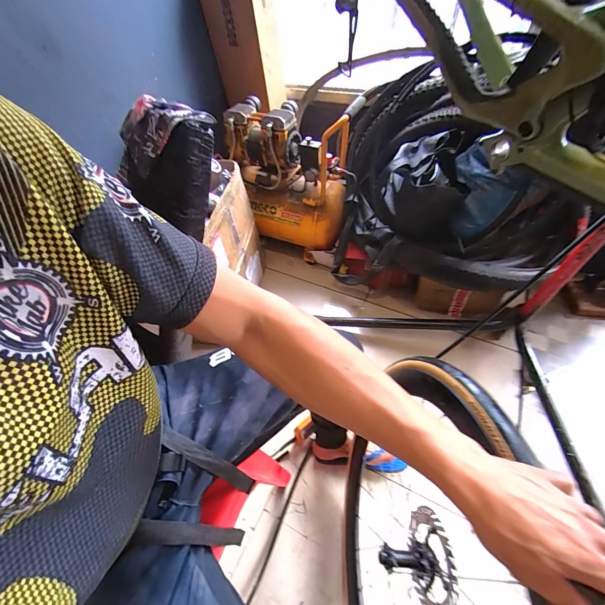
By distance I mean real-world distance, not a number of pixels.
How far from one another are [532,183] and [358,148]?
0.599 metres

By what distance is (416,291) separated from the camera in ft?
3.982

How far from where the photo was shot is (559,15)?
1.254 ft

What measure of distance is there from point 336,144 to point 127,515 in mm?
1115

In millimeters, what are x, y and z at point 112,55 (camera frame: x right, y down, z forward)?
(-646, -839, 1036)

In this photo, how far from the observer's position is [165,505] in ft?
1.335

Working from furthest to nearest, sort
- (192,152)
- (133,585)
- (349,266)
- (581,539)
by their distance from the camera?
1. (349,266)
2. (192,152)
3. (133,585)
4. (581,539)

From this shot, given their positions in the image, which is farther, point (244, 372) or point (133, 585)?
point (244, 372)

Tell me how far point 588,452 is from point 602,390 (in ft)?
0.803

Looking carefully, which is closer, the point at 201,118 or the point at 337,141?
the point at 201,118

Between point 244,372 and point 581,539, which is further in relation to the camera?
point 244,372

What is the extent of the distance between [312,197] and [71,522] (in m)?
1.110

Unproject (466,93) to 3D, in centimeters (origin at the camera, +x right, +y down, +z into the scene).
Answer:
(28.8, -36.7, 53.6)

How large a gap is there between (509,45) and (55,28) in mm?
1400

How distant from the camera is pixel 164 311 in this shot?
24.3 centimetres

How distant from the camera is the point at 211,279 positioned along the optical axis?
10.18 inches

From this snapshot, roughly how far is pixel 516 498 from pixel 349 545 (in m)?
0.665

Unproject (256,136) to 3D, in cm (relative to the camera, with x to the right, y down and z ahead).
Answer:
(-16.9, -61.3, 112.9)

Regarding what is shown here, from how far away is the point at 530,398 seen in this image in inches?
38.37

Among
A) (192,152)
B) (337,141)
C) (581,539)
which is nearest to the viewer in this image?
(581,539)

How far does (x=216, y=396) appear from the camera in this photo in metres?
0.483

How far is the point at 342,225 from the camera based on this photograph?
1208 mm

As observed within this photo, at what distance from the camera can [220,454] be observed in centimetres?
45.3
